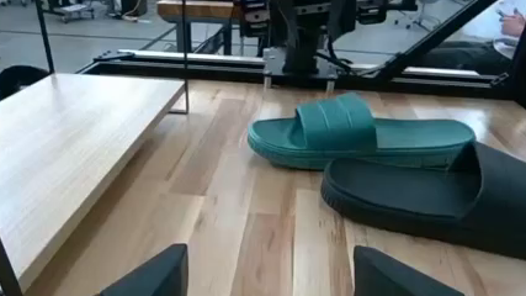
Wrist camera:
[INFO] axial distance tip to the black slide located at 488,205: 20.5cm
[INFO] the black slide located at 488,205 left/right of gripper: right
[INFO] axial distance tip to the ribbed teal strap located at 338,120: 35.2cm
[INFO] left or right the ribbed teal strap located at 338,120: right
